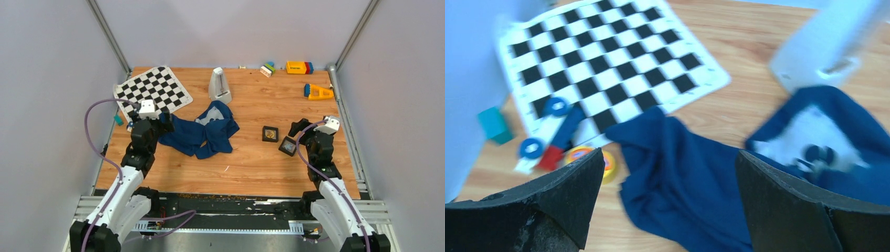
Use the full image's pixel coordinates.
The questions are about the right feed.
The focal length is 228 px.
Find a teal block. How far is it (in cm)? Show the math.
Pixel: (494, 125)
Opposite edges: (486, 109), (503, 143)
Size in pixels = √((503 − 486)² + (143 − 109)²) = 38 px
True size ≈ 5.7 cm
Depth = focal length × true size / size in pixels = 228 × 5.7 / 38 = 34.2 cm
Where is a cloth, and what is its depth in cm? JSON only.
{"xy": [681, 178], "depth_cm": 28.2}
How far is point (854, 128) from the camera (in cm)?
30.5
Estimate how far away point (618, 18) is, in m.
0.463
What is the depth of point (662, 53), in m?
0.425
